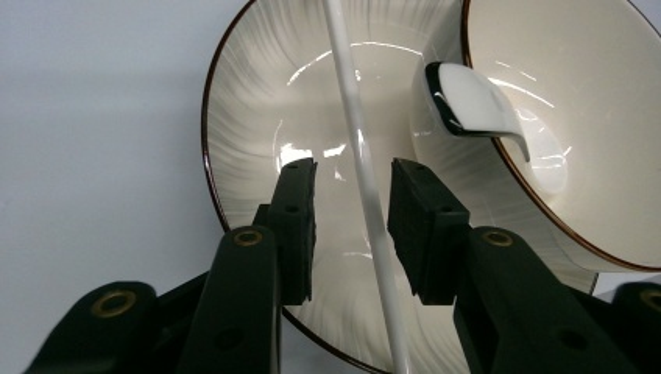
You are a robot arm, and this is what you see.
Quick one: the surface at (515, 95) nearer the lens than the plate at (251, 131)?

No.

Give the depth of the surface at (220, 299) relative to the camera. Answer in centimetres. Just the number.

5.7

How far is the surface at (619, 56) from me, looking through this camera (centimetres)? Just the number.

13.8

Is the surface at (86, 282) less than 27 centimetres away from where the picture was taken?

Yes.

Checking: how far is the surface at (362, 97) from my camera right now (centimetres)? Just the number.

16.1

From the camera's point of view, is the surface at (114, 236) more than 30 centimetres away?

No.

